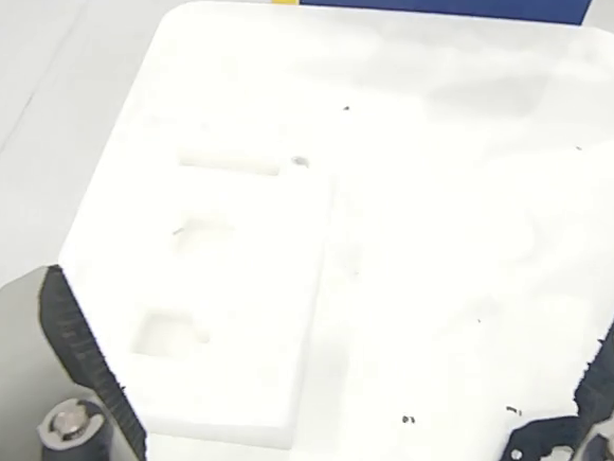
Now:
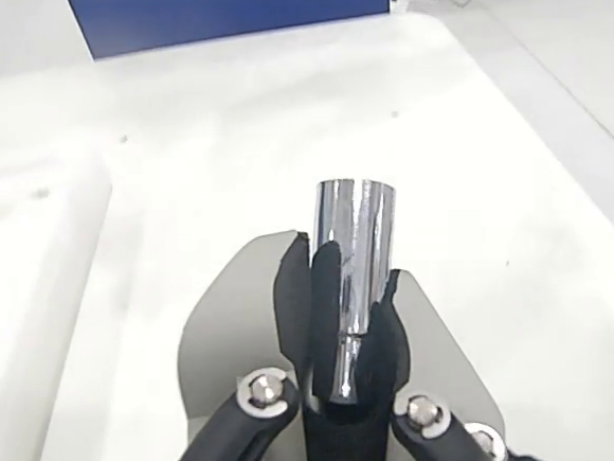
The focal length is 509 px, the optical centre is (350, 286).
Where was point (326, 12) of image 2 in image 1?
[526, 5]
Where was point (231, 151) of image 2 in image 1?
[436, 146]
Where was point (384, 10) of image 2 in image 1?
[580, 20]
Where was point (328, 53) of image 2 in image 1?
[525, 59]
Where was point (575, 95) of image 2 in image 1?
out of view
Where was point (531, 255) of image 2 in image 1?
out of view
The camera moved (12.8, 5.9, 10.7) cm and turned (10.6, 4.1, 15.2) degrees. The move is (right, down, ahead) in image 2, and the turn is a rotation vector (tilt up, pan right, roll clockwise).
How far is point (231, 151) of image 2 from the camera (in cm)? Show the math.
Match in image 1: (436, 146)
Lens distortion: small
With the camera's turn undone = (436, 146) rotated by (-10.6, -4.1, -15.2) degrees = (371, 231)
Shift in x = 371 - 231 = 140 px
Pixels from centre = 371 - 350 = 21 px
Depth = (focal length × move right - pixels from centre × move ahead) / shift = (509 × 12.8 - 21 × 10.7) / 140 = (6515.2 - 224.7) / 140 = 6290.5 / 140 = 44.9 cm
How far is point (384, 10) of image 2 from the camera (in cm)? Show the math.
Match in image 1: (580, 20)
Lens distortion: too large to triangulate
Depth ≈ 65.5 cm
